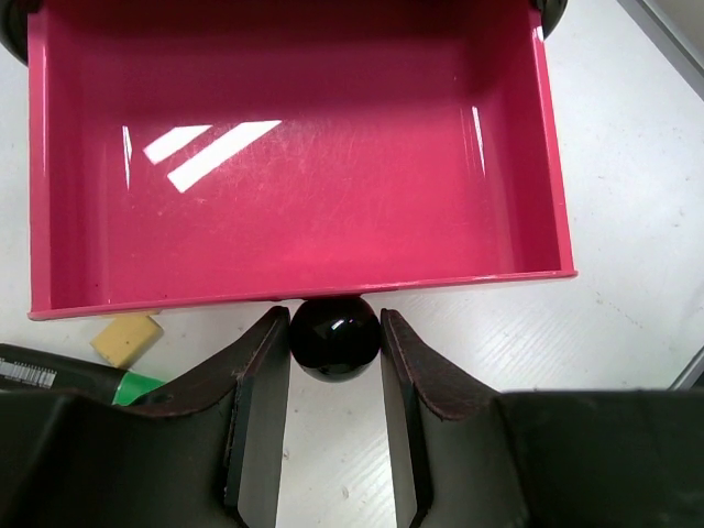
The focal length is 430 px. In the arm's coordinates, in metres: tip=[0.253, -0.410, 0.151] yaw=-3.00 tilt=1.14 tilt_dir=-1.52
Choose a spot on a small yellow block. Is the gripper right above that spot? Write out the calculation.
Small yellow block: at (128, 336)
Where the gripper would land: (338, 317)
Error right in the image ≈ -0.107 m
Error up in the image ≈ 0.003 m
Image right, in the arm's axes = (cos(yaw), sin(yaw)) = (cos(-3.00), sin(-3.00)) = (-0.990, -0.141)
Image up, in the arm's axes = (-sin(yaw), cos(yaw)) = (0.141, -0.990)
Move = error right · image right + error up · image up = -0.107 · (-0.990, -0.141) + 0.003 · (0.141, -0.990) = (0.106, 0.012) m
Target = tip + move = (0.253, -0.410) + (0.106, 0.012) = (0.359, -0.398) m
Distance to move = √(0.106² + 0.012²) = 0.107 m
Lined up (within 0.02 m)? 0.107 ≥ 0.02, so no
